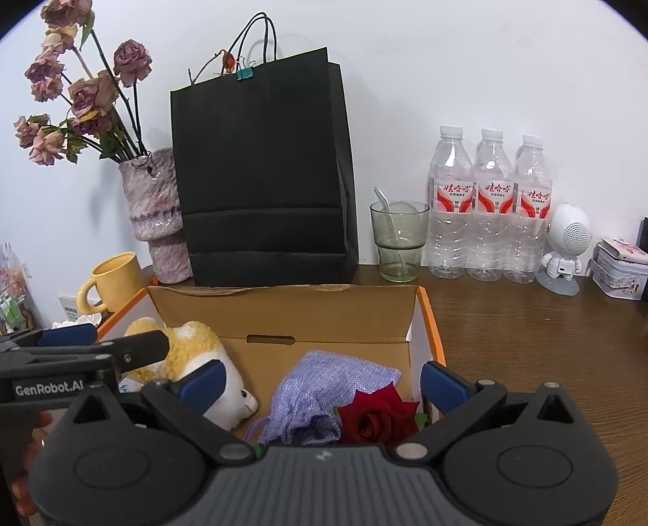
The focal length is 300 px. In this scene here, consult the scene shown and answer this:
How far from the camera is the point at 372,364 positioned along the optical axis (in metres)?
0.273

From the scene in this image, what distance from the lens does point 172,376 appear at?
230 millimetres

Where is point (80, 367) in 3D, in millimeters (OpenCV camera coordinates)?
(-96, 30, 86)

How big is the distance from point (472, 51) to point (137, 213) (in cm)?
58.4

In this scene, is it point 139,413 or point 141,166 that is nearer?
point 139,413

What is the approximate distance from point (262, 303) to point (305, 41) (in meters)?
0.398

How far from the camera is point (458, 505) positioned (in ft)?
0.126

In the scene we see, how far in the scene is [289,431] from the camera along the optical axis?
0.176 m

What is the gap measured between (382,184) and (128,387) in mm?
429

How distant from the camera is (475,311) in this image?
0.356 meters

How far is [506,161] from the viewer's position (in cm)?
33.7

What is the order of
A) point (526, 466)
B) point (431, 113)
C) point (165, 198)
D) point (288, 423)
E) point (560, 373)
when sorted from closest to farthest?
point (526, 466) < point (288, 423) < point (560, 373) < point (431, 113) < point (165, 198)

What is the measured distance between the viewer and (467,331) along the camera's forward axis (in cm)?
32.2

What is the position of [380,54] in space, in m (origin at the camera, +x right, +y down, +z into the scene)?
(0.080, -0.345, 0.333)

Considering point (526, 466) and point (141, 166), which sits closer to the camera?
point (526, 466)

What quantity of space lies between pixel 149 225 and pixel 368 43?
0.452 meters

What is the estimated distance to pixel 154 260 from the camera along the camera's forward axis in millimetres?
490
